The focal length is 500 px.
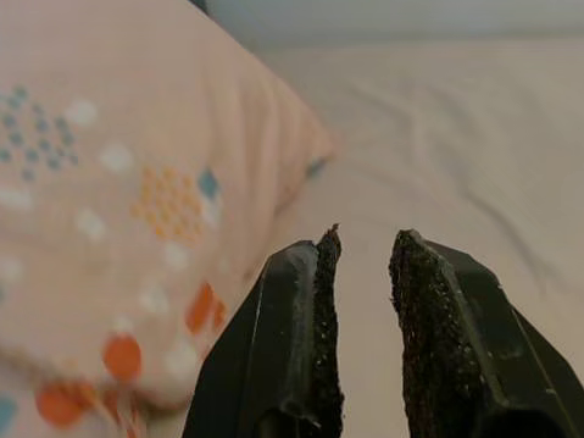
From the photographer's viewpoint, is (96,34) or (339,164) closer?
(96,34)

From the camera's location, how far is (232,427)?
62 mm

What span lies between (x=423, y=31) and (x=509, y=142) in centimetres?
38.0

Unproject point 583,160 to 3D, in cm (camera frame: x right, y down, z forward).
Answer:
(30.1, -6.0, 49.1)

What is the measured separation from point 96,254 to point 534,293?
0.318m

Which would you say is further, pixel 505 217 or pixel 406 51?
pixel 406 51

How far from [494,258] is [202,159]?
0.256 meters

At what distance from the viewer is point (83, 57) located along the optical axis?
1.136 ft

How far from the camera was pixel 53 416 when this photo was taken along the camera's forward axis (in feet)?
0.842

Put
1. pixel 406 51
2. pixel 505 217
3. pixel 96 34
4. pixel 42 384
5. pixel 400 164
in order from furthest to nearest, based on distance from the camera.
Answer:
pixel 406 51 > pixel 400 164 > pixel 505 217 > pixel 96 34 > pixel 42 384

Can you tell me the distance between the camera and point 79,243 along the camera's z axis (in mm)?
288

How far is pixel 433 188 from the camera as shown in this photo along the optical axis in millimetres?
501

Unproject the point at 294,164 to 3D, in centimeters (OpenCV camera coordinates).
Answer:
(0.3, -5.8, 51.8)

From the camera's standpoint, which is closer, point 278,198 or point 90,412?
point 90,412

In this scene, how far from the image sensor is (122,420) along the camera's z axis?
11.68 inches

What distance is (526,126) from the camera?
558 millimetres

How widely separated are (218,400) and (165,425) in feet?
1.068

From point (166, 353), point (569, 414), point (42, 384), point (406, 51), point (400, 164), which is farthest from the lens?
point (406, 51)

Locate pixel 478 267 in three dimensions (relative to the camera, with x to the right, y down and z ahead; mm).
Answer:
(31, 8, 81)

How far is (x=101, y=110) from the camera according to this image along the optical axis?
0.335 metres

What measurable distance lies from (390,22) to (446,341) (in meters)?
0.859

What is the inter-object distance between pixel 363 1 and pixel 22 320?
0.760 metres

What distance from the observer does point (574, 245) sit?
0.404m
